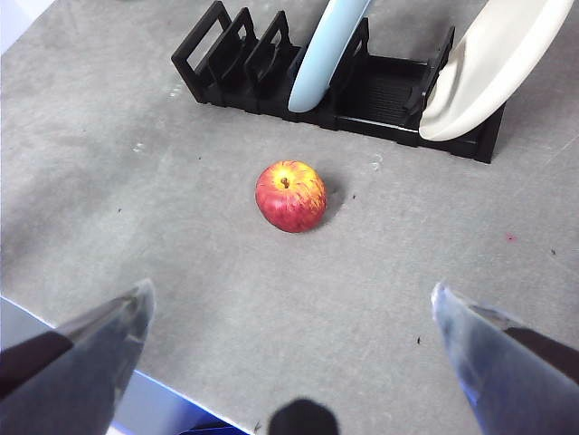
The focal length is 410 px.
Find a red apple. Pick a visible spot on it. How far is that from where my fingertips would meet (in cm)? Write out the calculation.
Where the fingertips would meet: pixel (296, 294), depth ≈ 13.4 cm
Red apple: pixel (290, 195), depth ≈ 40.0 cm
Forward = object depth - fingertip depth = 40.0 - 13.4 = 26.6 cm
Right of the fingertips ≈ -0.6 cm
Down from the fingertips ≈ -4.6 cm
Straight-line distance = sqrt(forward^2 + right^2 + down^2) = sqrt(26.6^2 + (-0.6)^2 + (-4.6)^2) = 27.0 cm
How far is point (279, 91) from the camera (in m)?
0.541
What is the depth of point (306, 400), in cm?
36.6
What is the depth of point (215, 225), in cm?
47.8
